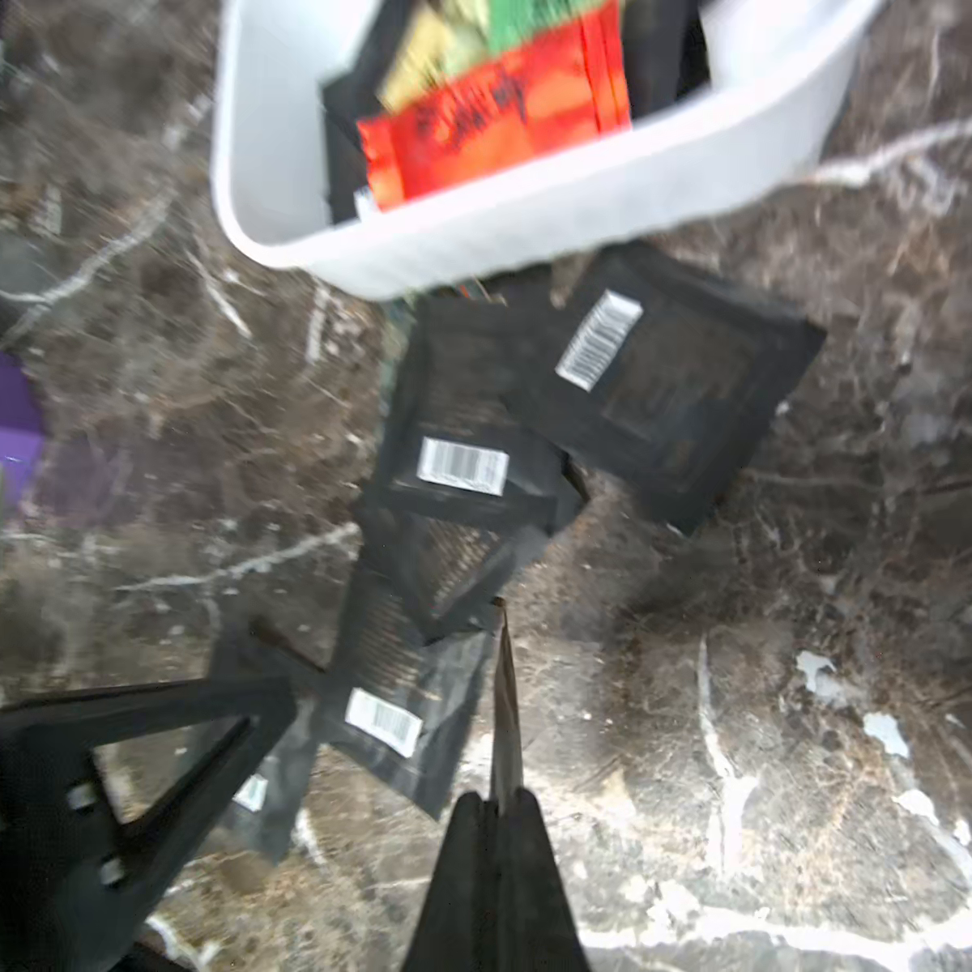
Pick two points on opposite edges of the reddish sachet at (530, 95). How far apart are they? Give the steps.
Physical size ≈ 10.2 cm
Opposite edges: (365, 155), (622, 62)
Size in pixels = √((622 - 365)² + (155 - 62)²) = 273 px
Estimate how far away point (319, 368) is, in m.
0.283
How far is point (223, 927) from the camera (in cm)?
27.4
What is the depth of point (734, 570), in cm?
18.6
